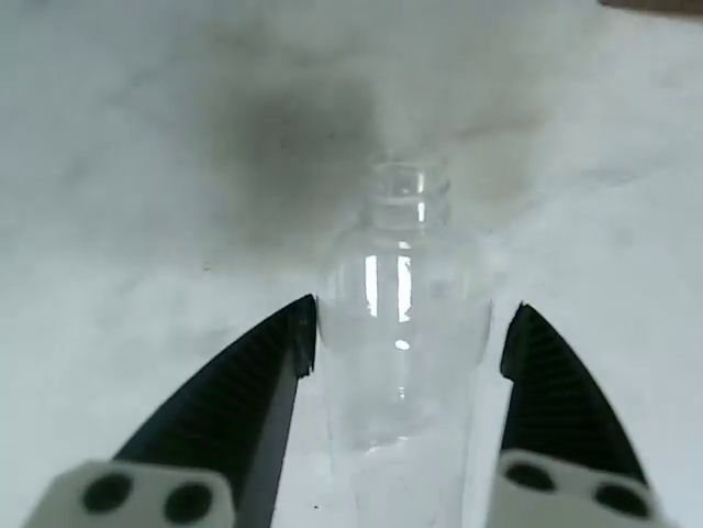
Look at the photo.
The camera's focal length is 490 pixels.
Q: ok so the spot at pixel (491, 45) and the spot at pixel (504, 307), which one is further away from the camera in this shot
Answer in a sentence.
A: From the camera's viewpoint, the farther of the spot at pixel (491, 45) and the spot at pixel (504, 307) is the spot at pixel (504, 307).
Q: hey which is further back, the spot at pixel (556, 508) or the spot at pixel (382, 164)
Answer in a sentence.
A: Between the spot at pixel (556, 508) and the spot at pixel (382, 164), the greater distance from the camera belongs to the spot at pixel (382, 164).
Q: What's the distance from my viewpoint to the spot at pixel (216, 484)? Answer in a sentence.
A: The estimated depth of the spot at pixel (216, 484) from the camera is 0.074 m.
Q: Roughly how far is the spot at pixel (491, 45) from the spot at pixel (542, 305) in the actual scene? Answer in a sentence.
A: From the spot at pixel (491, 45) to the spot at pixel (542, 305) it is 0.095 m.
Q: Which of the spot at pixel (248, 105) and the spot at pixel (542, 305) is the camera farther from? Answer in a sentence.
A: Of the pair the spot at pixel (248, 105) and the spot at pixel (542, 305), the one farther out is the spot at pixel (542, 305).
